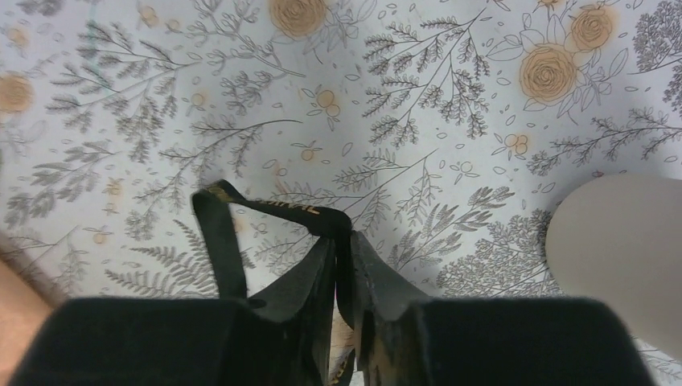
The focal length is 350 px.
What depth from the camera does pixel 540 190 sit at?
0.831 feet

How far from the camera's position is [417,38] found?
242 millimetres

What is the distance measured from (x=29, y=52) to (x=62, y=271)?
0.17 m

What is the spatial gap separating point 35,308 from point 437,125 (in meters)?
0.32

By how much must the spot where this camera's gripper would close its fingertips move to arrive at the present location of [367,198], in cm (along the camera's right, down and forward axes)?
(1.8, -1.7, 10.9)

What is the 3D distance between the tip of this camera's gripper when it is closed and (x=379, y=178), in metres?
0.12

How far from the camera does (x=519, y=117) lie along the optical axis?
9.73 inches

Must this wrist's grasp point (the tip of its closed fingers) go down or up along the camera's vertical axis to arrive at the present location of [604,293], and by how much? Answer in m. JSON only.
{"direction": "down", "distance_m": 0.040}

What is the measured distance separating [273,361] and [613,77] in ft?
0.97

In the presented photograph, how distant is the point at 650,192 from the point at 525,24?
13.4 cm

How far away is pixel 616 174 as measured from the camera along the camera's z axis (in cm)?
24.9

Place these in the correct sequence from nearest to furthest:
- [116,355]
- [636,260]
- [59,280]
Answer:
1. [116,355]
2. [636,260]
3. [59,280]

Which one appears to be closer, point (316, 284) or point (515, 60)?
point (316, 284)

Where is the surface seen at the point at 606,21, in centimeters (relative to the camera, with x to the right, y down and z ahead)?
(18.1, -12.1, 23.7)

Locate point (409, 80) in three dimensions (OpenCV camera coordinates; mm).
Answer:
(46, -82, 246)

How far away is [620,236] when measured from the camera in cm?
19.0

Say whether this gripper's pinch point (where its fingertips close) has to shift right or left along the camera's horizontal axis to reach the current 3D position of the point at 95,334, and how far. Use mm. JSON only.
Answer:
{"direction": "left", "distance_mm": 23}

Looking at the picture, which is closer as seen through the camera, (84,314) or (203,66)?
(84,314)

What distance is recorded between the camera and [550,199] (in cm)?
25.4

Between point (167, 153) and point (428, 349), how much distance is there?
0.881 ft

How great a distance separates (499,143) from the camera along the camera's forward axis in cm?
25.0

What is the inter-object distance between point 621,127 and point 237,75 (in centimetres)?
27.7

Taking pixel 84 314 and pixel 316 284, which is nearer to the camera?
pixel 84 314

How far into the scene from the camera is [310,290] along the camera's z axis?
86mm

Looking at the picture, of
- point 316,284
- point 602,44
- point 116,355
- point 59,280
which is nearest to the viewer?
point 116,355

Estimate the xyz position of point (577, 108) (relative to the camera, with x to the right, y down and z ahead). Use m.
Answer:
(0.166, -0.063, 0.245)

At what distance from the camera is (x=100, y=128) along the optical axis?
25.8 centimetres
